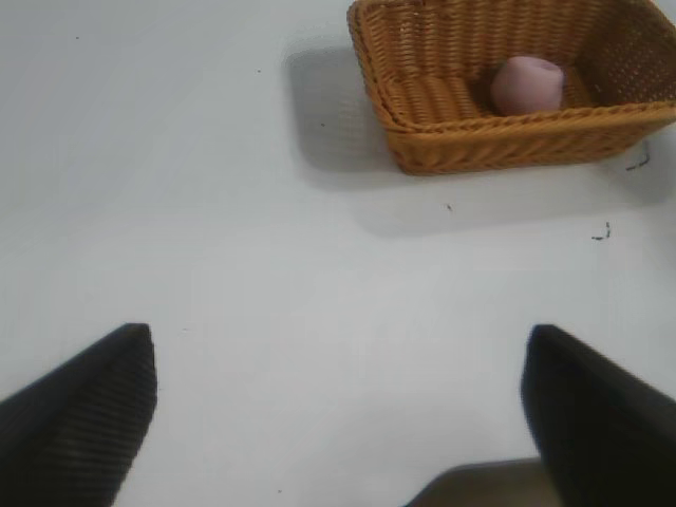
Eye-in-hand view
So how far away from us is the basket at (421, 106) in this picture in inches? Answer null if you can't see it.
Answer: 19.0 inches
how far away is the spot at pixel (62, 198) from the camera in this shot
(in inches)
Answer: 16.5 inches
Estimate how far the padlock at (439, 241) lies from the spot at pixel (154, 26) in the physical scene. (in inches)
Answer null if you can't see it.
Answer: null
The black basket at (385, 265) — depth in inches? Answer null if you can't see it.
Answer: null
